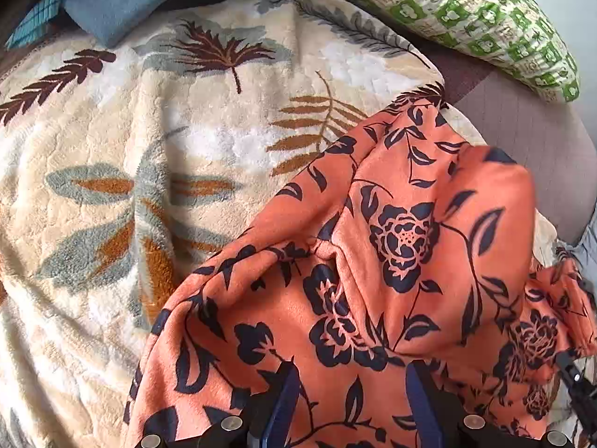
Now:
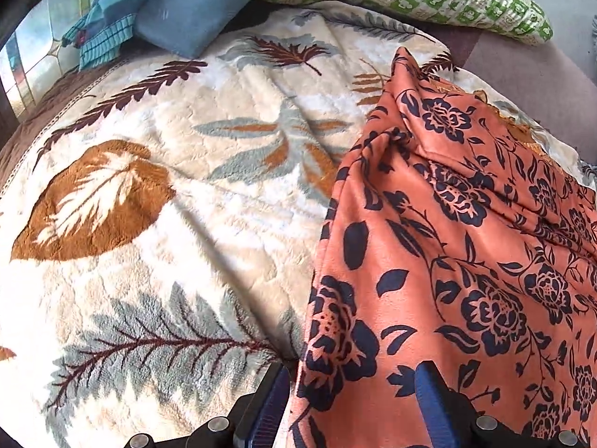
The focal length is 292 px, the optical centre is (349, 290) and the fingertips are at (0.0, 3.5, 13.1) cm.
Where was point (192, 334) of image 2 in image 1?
out of view
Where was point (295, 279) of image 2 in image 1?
[110, 442]
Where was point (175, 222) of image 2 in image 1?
[1, 342]
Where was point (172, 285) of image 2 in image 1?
[9, 410]
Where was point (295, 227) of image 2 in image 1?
[111, 378]
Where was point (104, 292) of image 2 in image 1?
out of view
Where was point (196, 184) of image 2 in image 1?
[19, 287]
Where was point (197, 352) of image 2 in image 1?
out of view
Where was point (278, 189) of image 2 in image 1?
[103, 306]
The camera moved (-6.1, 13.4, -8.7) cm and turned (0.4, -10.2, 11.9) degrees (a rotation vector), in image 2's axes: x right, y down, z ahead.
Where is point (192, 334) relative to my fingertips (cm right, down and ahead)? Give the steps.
In image 1: out of view, so can't triangulate
Estimated depth ≈ 19.1 cm
Right of the camera ≈ -11.6 cm
Down from the camera ≈ 3.2 cm
From the fingertips = (right, down, depth) - fingertips = (-11.6, 3.2, 19.1) - (0.0, 3.5, 13.1) = (-11.6, -0.3, 6.0) cm
Is that point where the fingertips would close? no
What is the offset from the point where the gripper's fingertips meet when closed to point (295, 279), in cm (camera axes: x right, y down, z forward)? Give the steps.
In image 1: (110, 442)
Lens distortion: too large to triangulate
Estimated depth ≈ 23.2 cm
Right of the camera = (x - centre x) · depth / focal length = (295 - 349) · 23.2 / 292 = -4.3 cm
Down from the camera = (y - centre y) · depth / focal length = (279 - 290) · 23.2 / 292 = -0.9 cm
From the fingertips = (right, down, depth) - fingertips = (-4.3, -0.9, 23.2) - (0.0, 3.5, 13.1) = (-4.3, -4.4, 10.1) cm
Is that point where the fingertips would close? no
